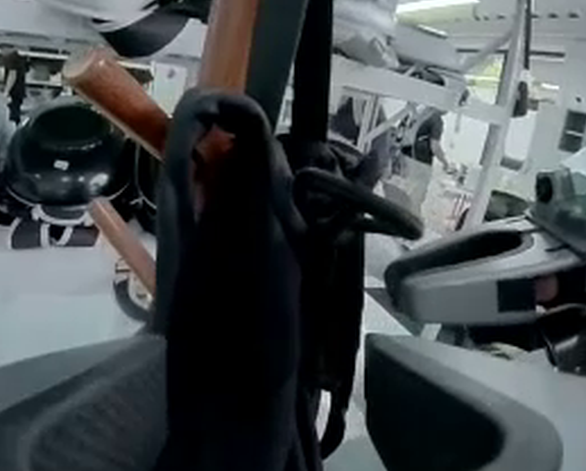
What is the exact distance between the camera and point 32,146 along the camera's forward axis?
0.596 meters

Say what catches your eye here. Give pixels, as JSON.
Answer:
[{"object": "black strap", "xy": [283, 16]}]

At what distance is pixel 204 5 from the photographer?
524 millimetres

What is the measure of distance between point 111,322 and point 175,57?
17.46 inches

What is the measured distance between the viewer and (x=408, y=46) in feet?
2.777

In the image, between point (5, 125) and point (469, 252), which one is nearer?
point (469, 252)

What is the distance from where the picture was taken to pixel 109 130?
702 mm

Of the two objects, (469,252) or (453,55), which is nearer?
(469,252)

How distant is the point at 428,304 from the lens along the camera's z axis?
0.180 m

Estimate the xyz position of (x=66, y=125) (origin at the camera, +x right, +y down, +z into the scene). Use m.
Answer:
(-0.512, -0.234, 0.652)

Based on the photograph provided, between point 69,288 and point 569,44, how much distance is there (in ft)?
15.308

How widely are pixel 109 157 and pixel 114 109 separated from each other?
2.268ft

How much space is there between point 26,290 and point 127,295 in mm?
187

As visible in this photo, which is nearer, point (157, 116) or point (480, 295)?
point (157, 116)

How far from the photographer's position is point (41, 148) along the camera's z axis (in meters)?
0.595

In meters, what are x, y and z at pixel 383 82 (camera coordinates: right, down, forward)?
(0.188, -0.307, 0.639)

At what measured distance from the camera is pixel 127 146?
76.2 cm

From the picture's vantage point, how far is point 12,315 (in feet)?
1.537
